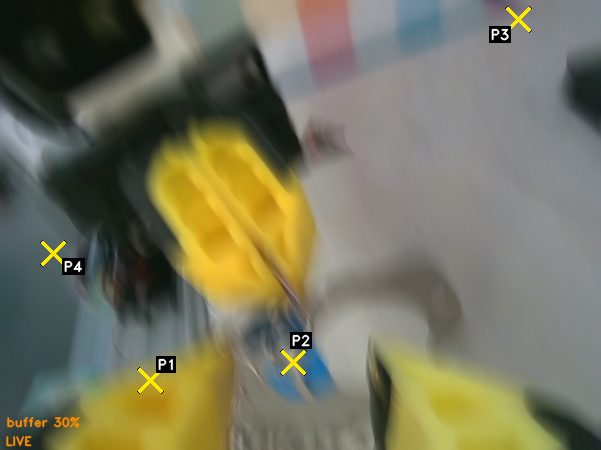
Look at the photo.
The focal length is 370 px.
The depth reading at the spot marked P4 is 50.4 cm.
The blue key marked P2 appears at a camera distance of 12.4 cm.
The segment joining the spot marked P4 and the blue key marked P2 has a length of 50.6 cm.
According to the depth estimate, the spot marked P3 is 60.7 cm from the camera.
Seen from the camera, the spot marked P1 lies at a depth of 7.2 cm.
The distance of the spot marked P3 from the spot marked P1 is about 76.5 cm.
